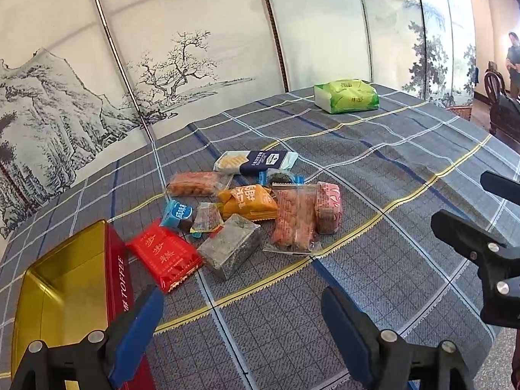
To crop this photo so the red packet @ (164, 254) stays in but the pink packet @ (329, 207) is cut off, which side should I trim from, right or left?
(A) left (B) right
B
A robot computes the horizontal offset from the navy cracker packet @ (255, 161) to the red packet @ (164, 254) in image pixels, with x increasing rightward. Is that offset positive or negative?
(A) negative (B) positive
A
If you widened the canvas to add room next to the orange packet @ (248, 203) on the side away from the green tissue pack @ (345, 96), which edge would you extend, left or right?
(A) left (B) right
A
